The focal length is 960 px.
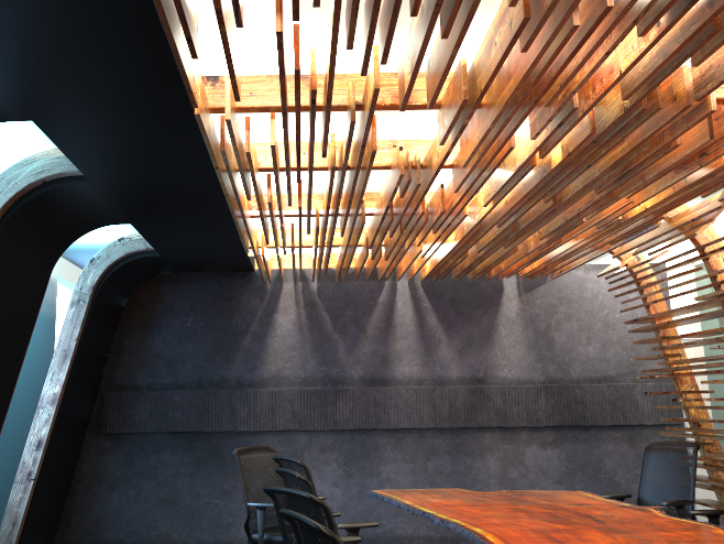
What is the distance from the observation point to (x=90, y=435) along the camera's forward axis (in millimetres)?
10888

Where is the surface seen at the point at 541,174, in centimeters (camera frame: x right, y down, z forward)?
(112, -61, 608)

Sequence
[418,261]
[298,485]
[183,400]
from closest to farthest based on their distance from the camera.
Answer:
[298,485] < [418,261] < [183,400]

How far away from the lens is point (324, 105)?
188 inches

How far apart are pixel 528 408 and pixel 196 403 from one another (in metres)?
3.71

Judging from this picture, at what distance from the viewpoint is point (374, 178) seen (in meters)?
8.87

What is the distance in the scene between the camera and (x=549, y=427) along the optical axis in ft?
36.8

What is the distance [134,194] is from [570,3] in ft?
13.6

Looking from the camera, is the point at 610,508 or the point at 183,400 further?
the point at 183,400

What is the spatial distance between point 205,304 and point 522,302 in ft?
11.9

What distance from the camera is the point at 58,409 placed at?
939 centimetres

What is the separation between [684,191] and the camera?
22.0 feet

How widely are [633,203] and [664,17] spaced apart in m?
3.64

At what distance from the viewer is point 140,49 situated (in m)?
3.96

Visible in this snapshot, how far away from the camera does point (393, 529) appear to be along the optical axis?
11.0 m

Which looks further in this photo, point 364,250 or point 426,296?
point 426,296

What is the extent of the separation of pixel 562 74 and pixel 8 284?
4.39 metres

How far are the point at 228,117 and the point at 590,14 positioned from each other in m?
1.81

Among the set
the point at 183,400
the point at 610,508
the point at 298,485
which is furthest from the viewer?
the point at 183,400

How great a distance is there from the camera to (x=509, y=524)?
6.43 metres

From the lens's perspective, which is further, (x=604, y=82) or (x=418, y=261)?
(x=418, y=261)

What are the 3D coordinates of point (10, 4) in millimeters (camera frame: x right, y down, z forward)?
(-1321, -995, 3457)

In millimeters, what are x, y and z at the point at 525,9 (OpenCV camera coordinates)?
(596, -952, 3468)
